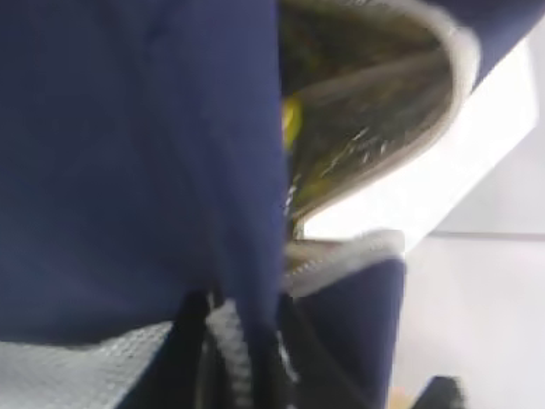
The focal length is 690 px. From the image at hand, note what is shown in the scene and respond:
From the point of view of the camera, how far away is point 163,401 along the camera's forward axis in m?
0.08

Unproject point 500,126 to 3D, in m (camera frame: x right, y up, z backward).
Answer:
(0.239, 0.082, -0.741)

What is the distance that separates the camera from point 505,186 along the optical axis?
0.91 meters

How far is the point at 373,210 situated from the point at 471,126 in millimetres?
197

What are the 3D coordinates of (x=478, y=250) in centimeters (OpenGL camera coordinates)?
(27.1, -5.9, -94.2)

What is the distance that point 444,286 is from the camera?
3.218 ft

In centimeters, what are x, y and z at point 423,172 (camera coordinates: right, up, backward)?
(13.0, 2.8, -60.7)

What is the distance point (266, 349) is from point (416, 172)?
20.39 inches

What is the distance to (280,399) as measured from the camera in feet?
0.28

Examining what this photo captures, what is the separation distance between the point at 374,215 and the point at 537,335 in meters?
0.51

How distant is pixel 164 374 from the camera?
0.293 ft

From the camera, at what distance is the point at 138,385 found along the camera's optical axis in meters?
0.09

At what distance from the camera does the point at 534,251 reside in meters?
0.91

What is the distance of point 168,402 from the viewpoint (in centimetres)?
8.3

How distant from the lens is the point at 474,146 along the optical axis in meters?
0.69

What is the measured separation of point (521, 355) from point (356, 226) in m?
0.55
